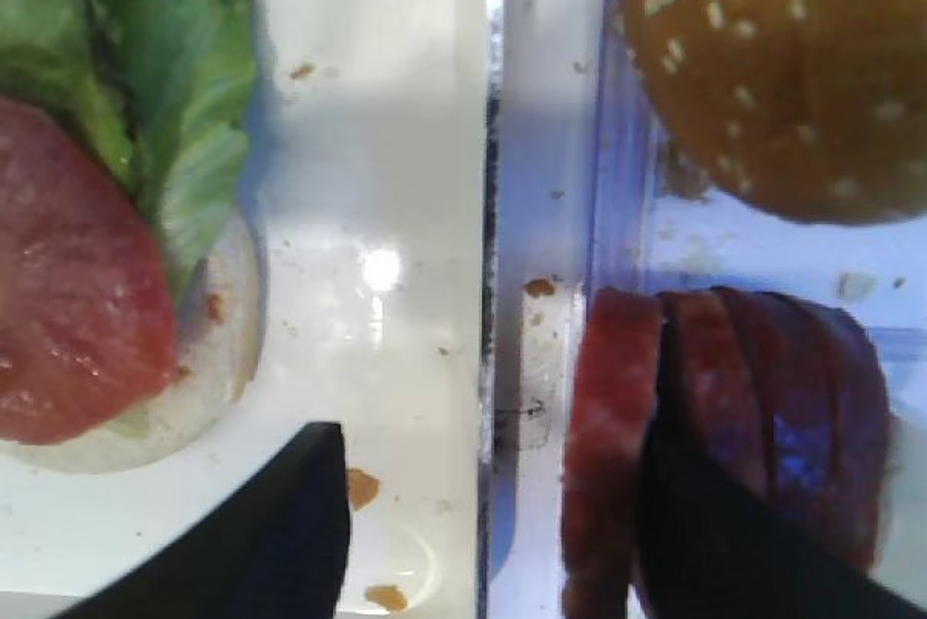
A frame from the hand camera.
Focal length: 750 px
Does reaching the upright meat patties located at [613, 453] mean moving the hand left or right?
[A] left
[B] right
B

